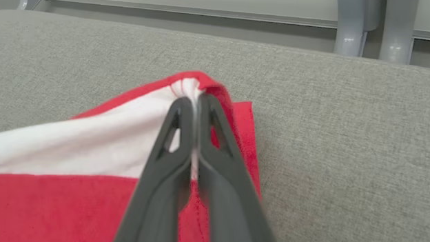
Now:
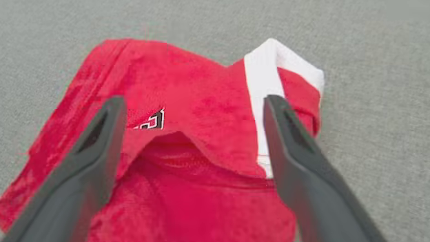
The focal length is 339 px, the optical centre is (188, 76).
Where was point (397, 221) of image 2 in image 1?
out of view
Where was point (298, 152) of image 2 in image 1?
on the gripper
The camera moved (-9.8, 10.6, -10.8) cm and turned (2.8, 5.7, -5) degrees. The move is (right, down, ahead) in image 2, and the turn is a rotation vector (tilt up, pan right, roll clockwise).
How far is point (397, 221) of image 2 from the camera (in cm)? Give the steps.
Same point in image 1: out of view, so can't triangulate
Depth by eye ≈ 18.6 cm
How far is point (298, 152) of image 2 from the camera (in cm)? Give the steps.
Same point in image 1: it moves with the camera, so can't triangulate
Depth by eye ≈ 8.5 cm
